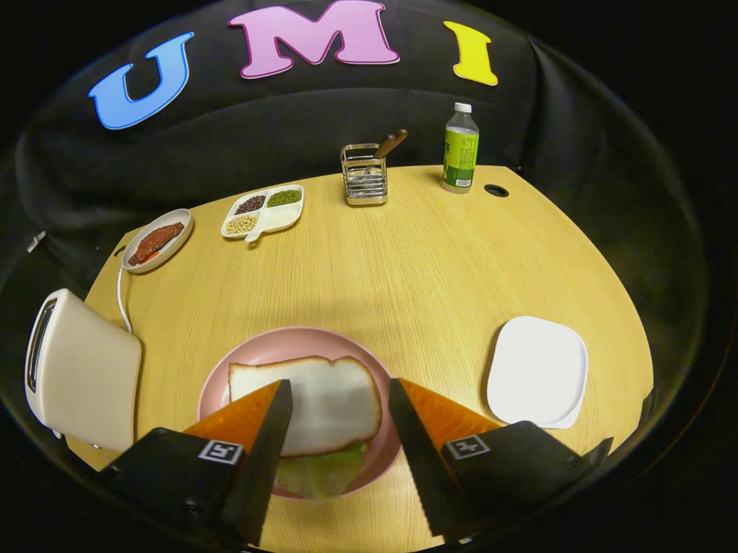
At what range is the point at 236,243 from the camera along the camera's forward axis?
40.3 cm

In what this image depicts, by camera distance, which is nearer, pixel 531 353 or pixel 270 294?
pixel 531 353

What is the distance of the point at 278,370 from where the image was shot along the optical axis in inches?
8.75

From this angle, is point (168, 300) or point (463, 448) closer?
point (463, 448)

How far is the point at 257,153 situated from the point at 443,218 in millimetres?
448

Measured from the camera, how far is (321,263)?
1.158ft

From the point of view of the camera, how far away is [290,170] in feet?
1.799

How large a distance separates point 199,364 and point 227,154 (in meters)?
0.526

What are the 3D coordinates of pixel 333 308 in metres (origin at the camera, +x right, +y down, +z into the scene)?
(-0.043, 0.044, 0.298)

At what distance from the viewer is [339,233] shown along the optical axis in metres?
0.396

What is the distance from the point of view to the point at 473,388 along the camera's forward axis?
0.216 m

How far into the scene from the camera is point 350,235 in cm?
39.2

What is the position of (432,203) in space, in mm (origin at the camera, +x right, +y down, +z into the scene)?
(121, -157, 445)

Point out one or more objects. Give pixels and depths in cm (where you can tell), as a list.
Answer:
- white tray (538, 369): 21.3 cm
- wooden table (411, 261): 34.4 cm
- cream toaster (88, 376)
- pink plate (292, 346): 24.8 cm
- bottle (460, 150): 37.8 cm
- metal holder (365, 175): 40.4 cm

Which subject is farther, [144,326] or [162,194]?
[162,194]

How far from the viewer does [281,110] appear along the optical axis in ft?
1.364

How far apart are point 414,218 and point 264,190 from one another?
36.1 cm

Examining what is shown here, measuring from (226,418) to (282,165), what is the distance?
0.605m
